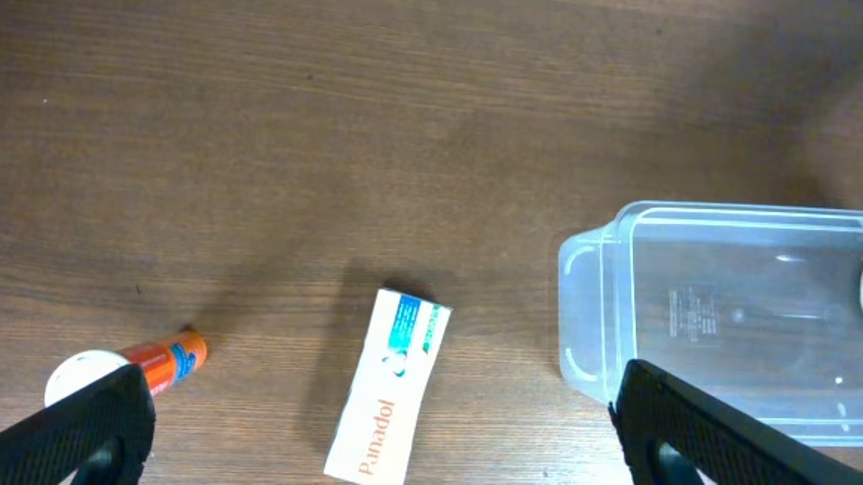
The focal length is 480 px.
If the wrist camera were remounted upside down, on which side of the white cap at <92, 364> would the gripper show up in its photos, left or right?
left
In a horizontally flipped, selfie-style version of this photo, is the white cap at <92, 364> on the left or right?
right
